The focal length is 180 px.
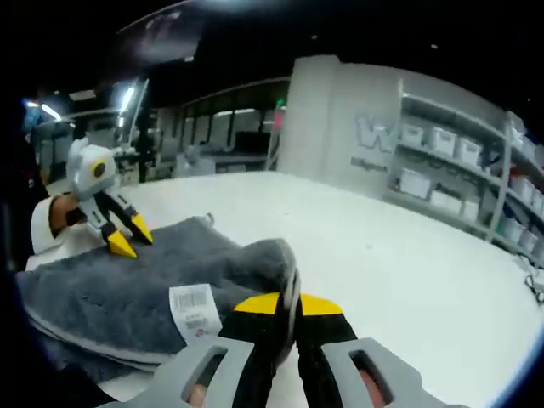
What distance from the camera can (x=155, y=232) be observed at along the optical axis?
0.23m

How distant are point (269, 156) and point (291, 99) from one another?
3.297 ft

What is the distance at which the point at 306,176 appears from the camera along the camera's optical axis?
2683mm

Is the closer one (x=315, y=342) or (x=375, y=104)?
(x=315, y=342)

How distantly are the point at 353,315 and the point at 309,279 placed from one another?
0.08 meters

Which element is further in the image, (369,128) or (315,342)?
(369,128)

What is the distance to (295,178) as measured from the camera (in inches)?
39.27

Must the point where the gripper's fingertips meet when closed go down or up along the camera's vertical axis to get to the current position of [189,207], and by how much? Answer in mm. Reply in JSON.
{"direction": "up", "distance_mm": 63}

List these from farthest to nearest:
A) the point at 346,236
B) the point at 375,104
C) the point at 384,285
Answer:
the point at 375,104
the point at 346,236
the point at 384,285

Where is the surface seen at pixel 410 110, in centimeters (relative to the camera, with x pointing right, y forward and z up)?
(165.4, 164.3, 130.7)

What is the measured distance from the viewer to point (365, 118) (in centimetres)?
214.9

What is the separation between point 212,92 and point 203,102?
450 millimetres

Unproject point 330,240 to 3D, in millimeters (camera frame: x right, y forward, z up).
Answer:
(91, 338, -56)

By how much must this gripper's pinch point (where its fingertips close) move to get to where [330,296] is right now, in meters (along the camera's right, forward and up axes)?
(0.045, 0.065, -0.046)

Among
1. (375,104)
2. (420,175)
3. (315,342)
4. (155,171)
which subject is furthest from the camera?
(155,171)

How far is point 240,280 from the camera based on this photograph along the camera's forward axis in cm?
16.1

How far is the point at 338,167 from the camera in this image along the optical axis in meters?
2.53

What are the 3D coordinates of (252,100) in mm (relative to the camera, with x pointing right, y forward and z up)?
(-710, 3543, 2535)

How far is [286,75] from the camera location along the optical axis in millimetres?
2953

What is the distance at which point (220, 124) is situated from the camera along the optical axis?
4.11 meters

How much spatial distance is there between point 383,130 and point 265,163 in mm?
1886

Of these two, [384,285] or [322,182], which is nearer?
[384,285]

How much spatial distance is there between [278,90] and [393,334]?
4.05 meters

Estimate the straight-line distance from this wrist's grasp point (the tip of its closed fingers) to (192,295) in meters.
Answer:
0.09

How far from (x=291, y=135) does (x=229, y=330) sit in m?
2.82

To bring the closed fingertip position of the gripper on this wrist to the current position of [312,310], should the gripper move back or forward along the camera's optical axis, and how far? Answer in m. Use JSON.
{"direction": "back", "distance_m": 0.041}

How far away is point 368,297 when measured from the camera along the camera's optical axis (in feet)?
0.63
